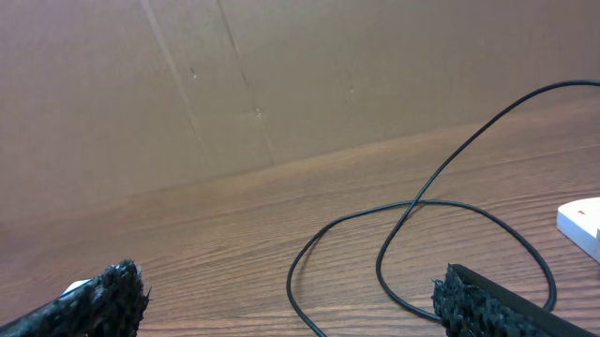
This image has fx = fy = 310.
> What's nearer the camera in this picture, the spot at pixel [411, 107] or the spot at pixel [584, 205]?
spot at pixel [584, 205]
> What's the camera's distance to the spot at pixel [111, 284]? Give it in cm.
7.8
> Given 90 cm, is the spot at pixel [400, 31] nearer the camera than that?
Yep.
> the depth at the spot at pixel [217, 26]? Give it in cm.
55.6
